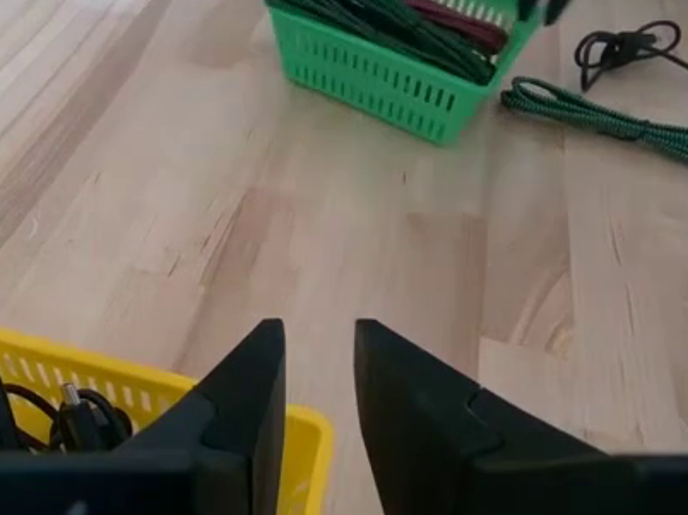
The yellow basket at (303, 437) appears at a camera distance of 0.188 meters.
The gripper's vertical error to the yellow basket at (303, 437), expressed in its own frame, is 0.068 meters down.
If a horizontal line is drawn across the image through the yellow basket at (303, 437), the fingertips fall above it.
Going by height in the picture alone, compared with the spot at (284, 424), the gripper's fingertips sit higher.
